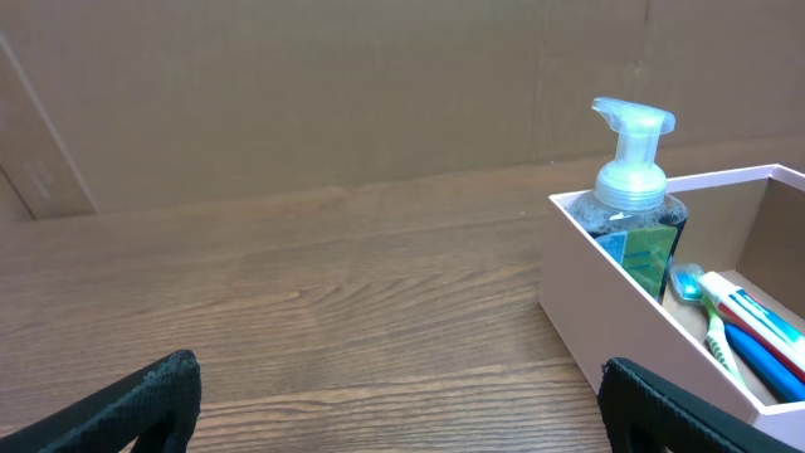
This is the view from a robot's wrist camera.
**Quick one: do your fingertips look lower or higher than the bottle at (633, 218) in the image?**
Lower

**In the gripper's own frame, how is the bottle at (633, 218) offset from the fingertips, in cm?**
14.8cm to the right, 3.8cm down and 16.8cm forward

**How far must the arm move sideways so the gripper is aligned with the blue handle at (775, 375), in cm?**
23.5cm to the right

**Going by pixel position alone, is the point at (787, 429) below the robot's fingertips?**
Yep

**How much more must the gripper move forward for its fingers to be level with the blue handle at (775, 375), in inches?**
~4.7in

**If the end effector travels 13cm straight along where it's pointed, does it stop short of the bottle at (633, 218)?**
Yep

